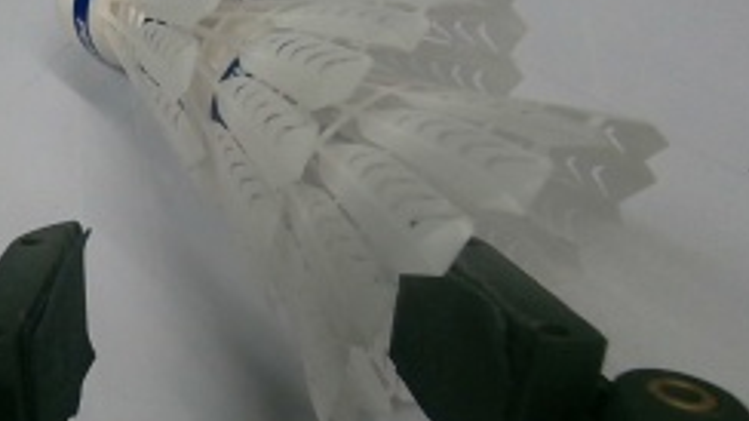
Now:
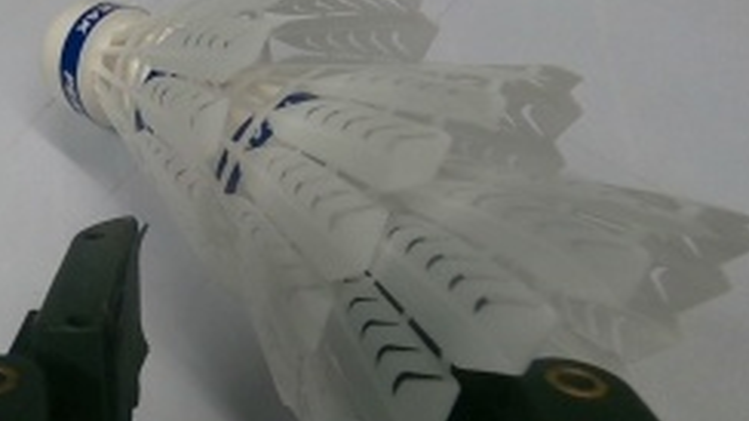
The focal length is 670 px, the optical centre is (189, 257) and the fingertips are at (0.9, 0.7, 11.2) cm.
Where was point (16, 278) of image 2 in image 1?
[38, 200]
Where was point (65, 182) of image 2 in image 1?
[77, 117]
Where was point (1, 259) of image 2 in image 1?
[20, 184]
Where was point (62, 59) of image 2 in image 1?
[75, 7]
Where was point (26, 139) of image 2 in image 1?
[43, 79]
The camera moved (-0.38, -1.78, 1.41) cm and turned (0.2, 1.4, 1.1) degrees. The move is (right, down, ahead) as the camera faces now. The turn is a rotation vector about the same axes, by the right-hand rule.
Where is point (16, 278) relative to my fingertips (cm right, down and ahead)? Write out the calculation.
Match in image 1: (38, 200)
Lens distortion: small
Without the rotation = (38, 200) rotated by (-0.2, -1.4, -1.1) degrees = (20, 205)
Disparity in y = 205 - 278 = -73 px
Pixels from centre = 205 - 257 = -52 px
Depth = (focal length × move down - pixels from centre × move ahead) / disparity = (670 × (-1.78) - (-52) × 1.41) / (-73) = (-1192.6 - (-73.32)) / (-73) = -1119.28 / (-73) = 15.3 cm
Right of the camera = (x - centre x) × depth / focal length = (16 - 189) × 15.3 / 670 = -4.0 cm
Down from the camera = (y - centre y) × depth / focal length = (278 - 257) × 15.3 / 670 = 0.5 cm
From the fingertips = (right, down, depth) - fingertips = (-4.0, 0.5, 15.3) - (0.9, 0.7, 11.2) = (-4.9, -0.2, 4.1) cm
Between the fingers? no
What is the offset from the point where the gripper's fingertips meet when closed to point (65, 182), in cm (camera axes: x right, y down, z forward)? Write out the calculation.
Match in image 1: (77, 117)
Lens distortion: small
Without the rotation = (77, 117) rotated by (-0.2, -1.4, -1.1) degrees = (58, 121)
Disparity in y = 121 - 182 = -61 px
Pixels from centre = 121 - 257 = -136 px
Depth = (focal length × move down - pixels from centre × move ahead) / disparity = (670 × (-1.78) - (-136) × 1.41) / (-61) = (-1192.6 - (-191.76)) / (-61) = -1000.84 / (-61) = 16.4 cm
Right of the camera = (x - centre x) × depth / focal length = (65 - 189) × 16.4 / 670 = -3.0 cm
Down from the camera = (y - centre y) × depth / focal length = (182 - 257) × 16.4 / 670 = -1.8 cm
From the fingertips = (right, down, depth) - fingertips = (-3.0, -1.8, 16.4) - (0.9, 0.7, 11.2) = (-3.9, -2.5, 5.2) cm
Between the fingers? no
